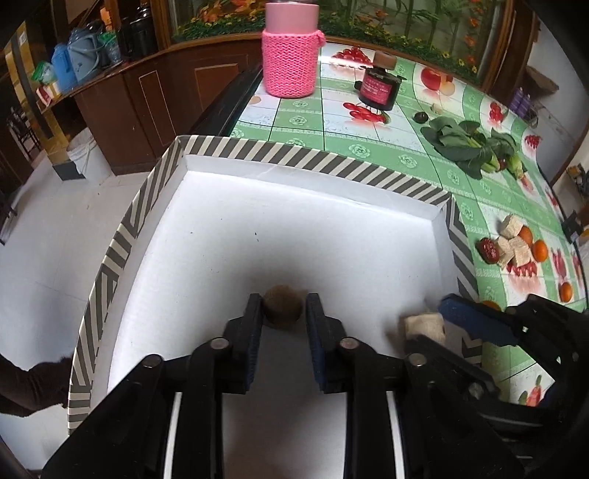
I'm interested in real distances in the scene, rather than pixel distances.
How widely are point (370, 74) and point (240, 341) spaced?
35.0 centimetres

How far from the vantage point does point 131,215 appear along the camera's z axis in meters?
0.113

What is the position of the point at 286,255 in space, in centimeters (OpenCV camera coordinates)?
(0.2, 0.9, 14.5)

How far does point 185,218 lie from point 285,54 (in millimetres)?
238

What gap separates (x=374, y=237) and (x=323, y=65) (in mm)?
385

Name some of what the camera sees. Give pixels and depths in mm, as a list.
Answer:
- dark jar (380, 88): 249 mm
- blurred round brown fruit (282, 307): 111 mm
- pink knitted jar (291, 63): 225 mm

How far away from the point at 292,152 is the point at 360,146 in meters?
0.113

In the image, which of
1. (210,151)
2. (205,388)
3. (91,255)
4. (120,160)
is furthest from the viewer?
(120,160)

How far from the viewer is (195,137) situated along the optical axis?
0.483ft

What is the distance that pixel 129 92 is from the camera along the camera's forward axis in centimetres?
75.7

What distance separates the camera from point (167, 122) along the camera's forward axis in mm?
1061

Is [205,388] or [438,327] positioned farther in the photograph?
[438,327]

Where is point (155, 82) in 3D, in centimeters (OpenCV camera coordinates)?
(-66.5, -82.5, 81.7)

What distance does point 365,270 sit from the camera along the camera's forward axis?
145 millimetres

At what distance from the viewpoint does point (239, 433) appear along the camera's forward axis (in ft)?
0.293

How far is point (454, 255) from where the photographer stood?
13.3 cm

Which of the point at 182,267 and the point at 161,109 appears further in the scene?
the point at 161,109

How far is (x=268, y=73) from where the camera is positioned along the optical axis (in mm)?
247
